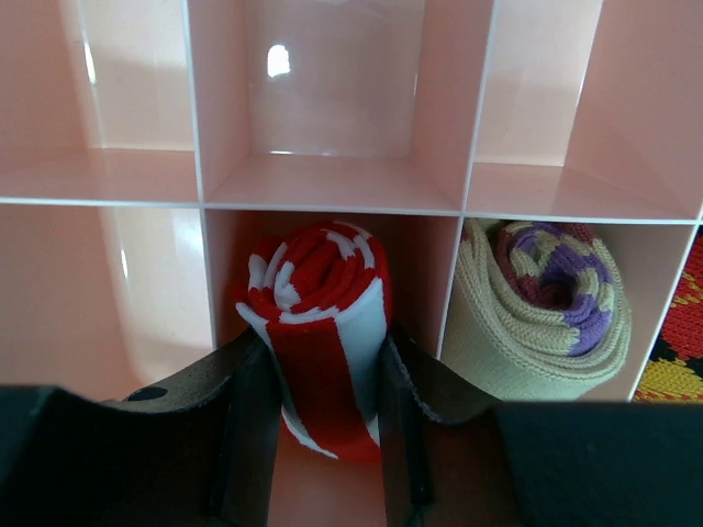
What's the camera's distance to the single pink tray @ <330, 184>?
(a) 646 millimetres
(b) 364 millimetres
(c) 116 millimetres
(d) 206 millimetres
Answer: c
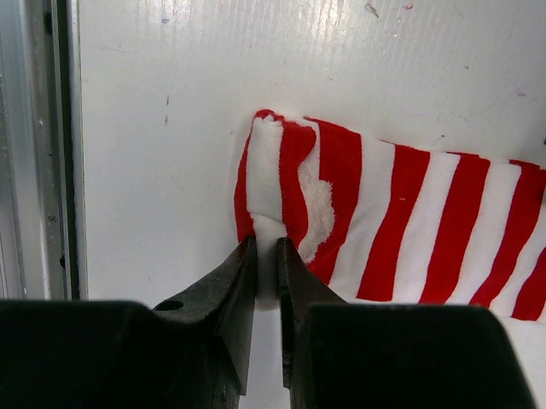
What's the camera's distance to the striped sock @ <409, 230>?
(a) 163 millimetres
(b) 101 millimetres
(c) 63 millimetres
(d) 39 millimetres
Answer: a
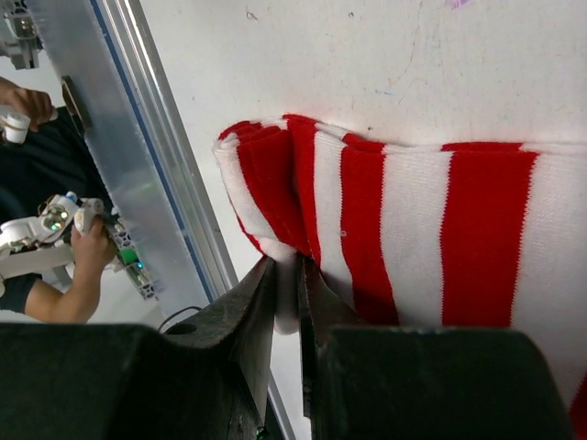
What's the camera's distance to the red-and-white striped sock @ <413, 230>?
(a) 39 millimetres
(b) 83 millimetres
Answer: b
